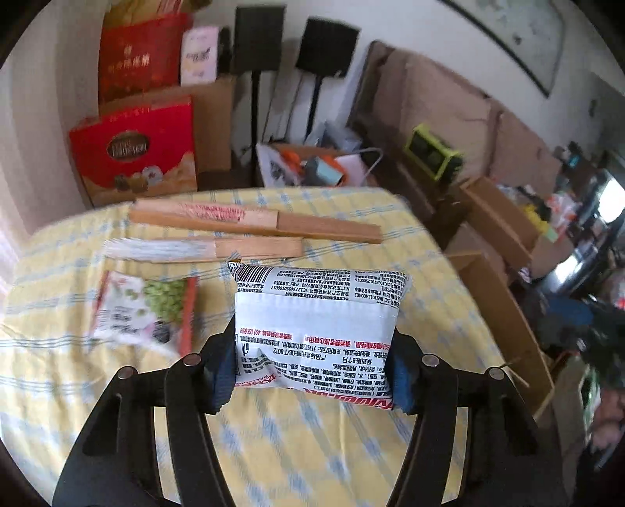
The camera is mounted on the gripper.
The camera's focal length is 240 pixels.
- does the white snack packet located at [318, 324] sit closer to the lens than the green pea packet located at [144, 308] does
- yes
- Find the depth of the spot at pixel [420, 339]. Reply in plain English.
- Depth: 7.8 in.
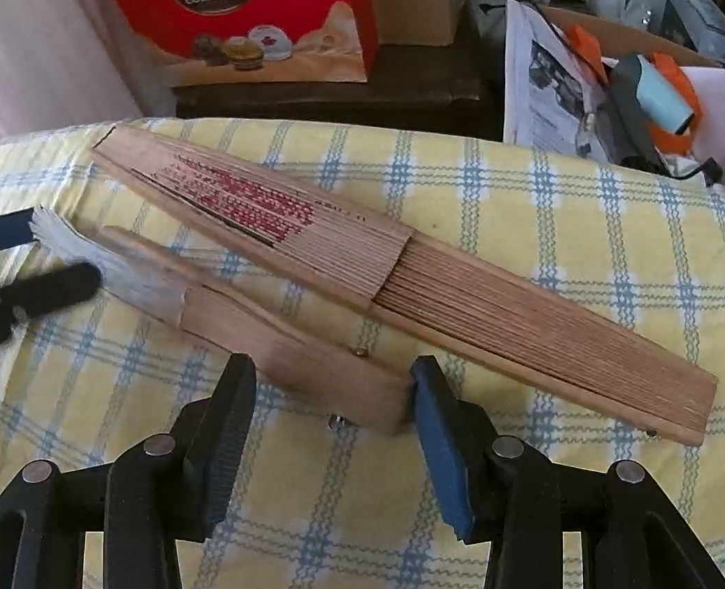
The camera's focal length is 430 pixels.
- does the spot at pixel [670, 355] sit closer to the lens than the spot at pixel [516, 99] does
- yes
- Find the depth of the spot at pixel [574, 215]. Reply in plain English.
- Depth: 5.9 in.
